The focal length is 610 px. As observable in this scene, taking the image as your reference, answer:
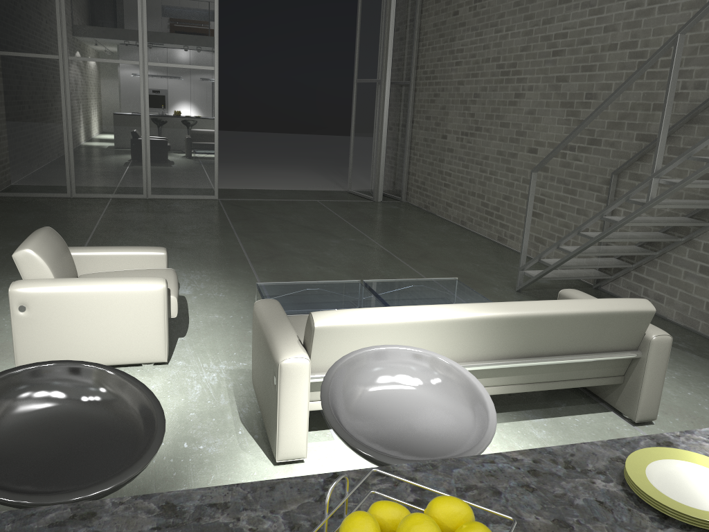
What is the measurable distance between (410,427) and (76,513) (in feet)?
2.83

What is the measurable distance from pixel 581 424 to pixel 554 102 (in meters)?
4.33

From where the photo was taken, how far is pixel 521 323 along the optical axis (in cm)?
294

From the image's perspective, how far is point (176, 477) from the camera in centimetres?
265

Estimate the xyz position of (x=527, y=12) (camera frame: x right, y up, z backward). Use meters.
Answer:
(2.00, 2.94, -7.10)

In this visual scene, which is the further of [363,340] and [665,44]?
[665,44]

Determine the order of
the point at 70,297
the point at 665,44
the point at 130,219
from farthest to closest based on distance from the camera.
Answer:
the point at 130,219 → the point at 665,44 → the point at 70,297

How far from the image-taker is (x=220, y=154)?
58.4 feet

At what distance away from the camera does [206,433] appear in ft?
9.87

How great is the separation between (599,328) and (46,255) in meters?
3.09

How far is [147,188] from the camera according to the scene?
955 cm

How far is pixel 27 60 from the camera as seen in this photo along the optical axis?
8650mm

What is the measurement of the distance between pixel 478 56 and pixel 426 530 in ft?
27.2

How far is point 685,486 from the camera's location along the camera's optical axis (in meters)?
1.05

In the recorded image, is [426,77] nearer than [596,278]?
No

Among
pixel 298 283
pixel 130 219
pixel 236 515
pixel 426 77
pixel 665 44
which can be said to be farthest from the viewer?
pixel 426 77

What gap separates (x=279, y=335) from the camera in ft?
9.34

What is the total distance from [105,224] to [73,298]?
14.5 feet

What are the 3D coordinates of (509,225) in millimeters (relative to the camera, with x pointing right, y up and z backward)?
(1911, 498, -7547)

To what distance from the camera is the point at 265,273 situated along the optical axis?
5.84m

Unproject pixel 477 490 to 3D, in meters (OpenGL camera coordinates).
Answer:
(0.21, -0.38, -1.03)

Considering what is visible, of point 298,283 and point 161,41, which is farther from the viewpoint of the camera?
point 161,41

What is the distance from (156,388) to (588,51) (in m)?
5.16
